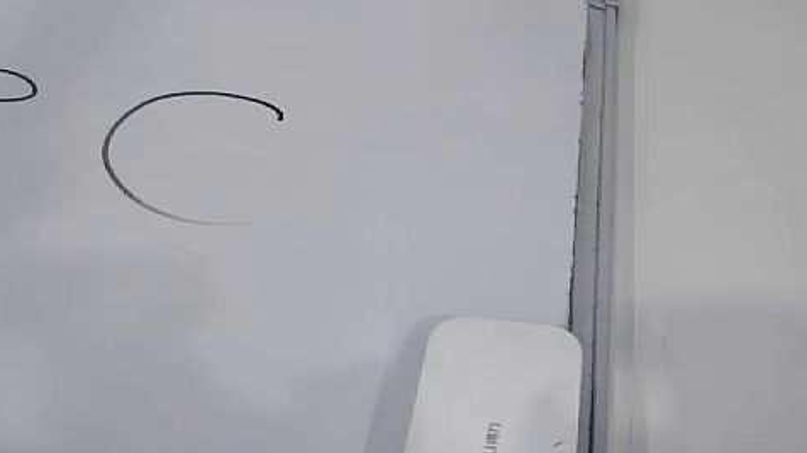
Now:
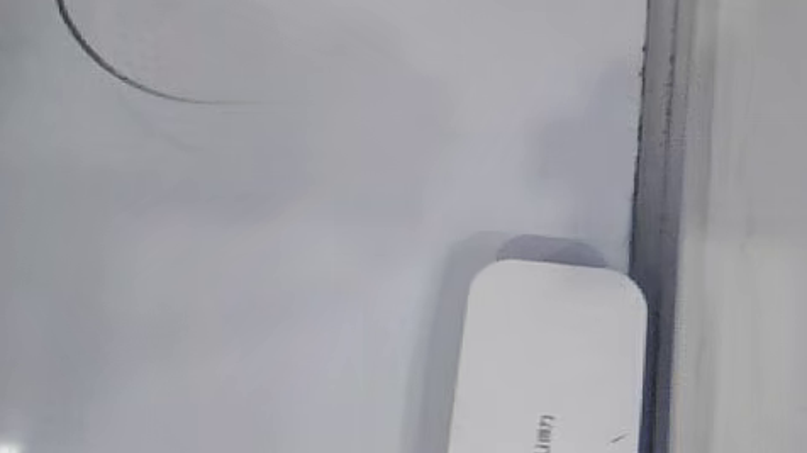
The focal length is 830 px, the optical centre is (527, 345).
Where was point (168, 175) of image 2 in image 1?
[172, 272]
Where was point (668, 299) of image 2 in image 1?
[602, 363]
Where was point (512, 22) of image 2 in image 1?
[471, 176]
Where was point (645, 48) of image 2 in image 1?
[576, 196]
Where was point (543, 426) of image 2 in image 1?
[491, 431]
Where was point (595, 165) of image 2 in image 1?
[538, 270]
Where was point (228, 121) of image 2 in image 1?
[230, 235]
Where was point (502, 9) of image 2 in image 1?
[463, 168]
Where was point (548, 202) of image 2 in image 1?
[498, 295]
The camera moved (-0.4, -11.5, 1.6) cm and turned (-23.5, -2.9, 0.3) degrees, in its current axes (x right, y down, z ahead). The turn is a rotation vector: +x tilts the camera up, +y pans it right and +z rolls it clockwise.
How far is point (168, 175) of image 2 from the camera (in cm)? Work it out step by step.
In image 1: (172, 272)
Lens distortion: small
Corrected for the turn = (172, 272) rotated by (23.5, 2.9, -0.3) degrees = (177, -98)
Parallax in y = -98 - 175 = -273 px
Pixels from centre = -98 - 345 = -443 px
Depth = (focal length * move down - pixels from centre * move ahead) / parallax = (830 * (-11.5) - (-443) * 1.6) / (-273) = (-9545 - (-708.8)) / (-273) = -8836.2 / (-273) = 32.4 cm
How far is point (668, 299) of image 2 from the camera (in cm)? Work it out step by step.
In image 1: (602, 363)
Lens distortion: small
Corrected for the turn = (602, 363) rotated by (23.5, 2.9, -0.3) degrees = (652, 4)
Parallax in y = 4 - 299 = -295 px
Pixels from centre = 4 - 345 = -341 px
Depth = (focal length * move down - pixels from centre * move ahead) / parallax = (830 * (-11.5) - (-341) * 1.6) / (-295) = (-9545 - (-545.6)) / (-295) = -8999.4 / (-295) = 30.5 cm
